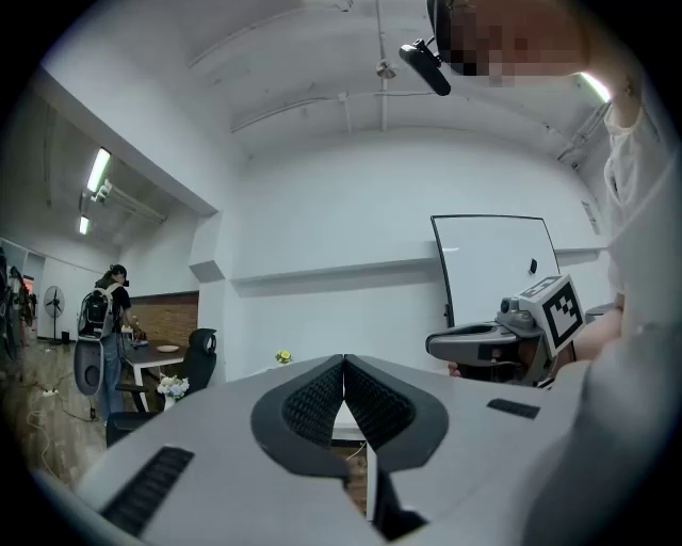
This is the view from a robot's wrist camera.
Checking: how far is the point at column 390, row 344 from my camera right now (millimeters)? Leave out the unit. 1140
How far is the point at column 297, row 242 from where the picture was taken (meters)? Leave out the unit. 1.250
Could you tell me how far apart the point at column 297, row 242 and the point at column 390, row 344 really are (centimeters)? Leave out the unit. 108.2
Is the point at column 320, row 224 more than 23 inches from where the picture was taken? yep
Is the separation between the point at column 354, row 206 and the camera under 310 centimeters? yep
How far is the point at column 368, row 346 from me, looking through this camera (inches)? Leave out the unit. 45.6
